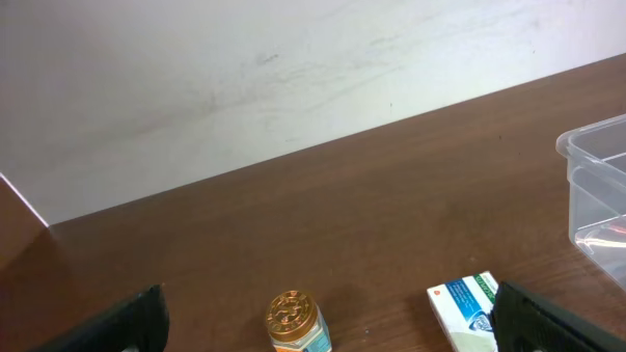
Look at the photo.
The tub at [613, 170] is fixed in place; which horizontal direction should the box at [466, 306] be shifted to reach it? right
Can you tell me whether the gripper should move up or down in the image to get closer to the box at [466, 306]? down
